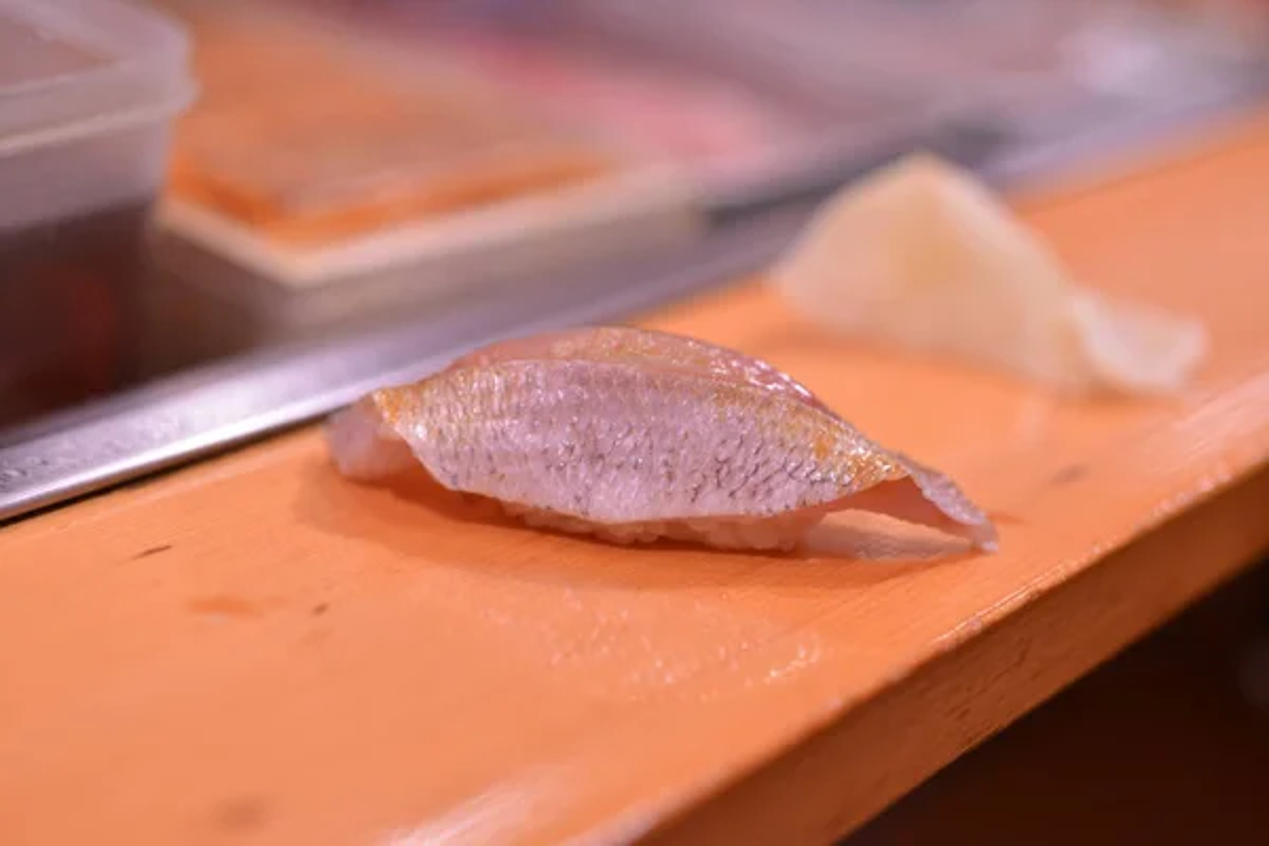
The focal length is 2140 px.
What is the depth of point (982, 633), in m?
0.25
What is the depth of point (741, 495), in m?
0.26
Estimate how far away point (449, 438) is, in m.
0.26
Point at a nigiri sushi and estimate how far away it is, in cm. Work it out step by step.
Pixel: (644, 440)
Endpoints: (333, 415), (986, 517)
Apparent span = √((986 − 333)² + (517 − 415)²) = 661 px
Real span ≈ 8.0 cm
Depth = focal length × real span ÷ apparent span = 2140 × 8.0 ÷ 661 = 25.9 cm
